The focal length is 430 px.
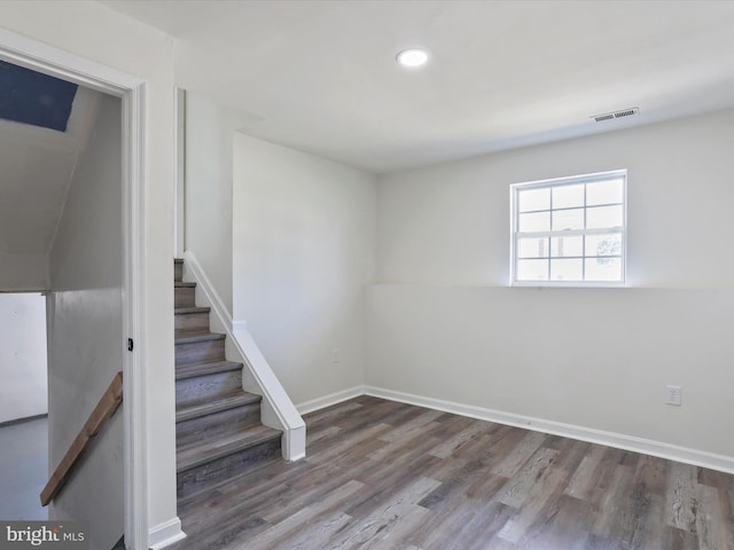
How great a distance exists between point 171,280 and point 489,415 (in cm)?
298

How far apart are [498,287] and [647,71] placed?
6.43ft

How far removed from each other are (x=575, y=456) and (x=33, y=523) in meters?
3.31

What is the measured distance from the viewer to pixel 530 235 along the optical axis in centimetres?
384

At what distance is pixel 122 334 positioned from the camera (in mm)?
2209

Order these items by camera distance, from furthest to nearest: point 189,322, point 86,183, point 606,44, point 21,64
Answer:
point 189,322 → point 86,183 → point 606,44 → point 21,64

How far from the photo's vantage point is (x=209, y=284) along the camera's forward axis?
142 inches

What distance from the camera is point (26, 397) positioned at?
6.07m

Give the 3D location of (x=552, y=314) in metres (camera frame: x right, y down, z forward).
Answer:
(1.53, 0.33, 3.55)

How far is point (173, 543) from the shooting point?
2037 millimetres

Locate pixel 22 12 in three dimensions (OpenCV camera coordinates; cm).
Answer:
(-128, -98, 160)

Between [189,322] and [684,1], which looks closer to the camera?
[684,1]

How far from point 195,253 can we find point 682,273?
3.87 m

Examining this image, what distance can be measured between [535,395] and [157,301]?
303cm

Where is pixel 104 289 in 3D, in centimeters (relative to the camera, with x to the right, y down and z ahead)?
(-150, 8, 247)

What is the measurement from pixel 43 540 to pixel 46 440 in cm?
441

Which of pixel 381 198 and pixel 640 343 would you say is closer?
pixel 640 343

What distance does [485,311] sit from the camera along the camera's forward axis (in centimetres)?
389

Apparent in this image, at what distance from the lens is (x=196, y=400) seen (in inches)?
116

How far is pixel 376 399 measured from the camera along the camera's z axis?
4.50 meters

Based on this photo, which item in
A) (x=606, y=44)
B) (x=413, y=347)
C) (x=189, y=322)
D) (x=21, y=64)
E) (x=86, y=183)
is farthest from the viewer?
(x=413, y=347)

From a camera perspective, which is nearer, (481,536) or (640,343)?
(481,536)

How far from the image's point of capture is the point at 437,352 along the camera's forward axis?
165 inches
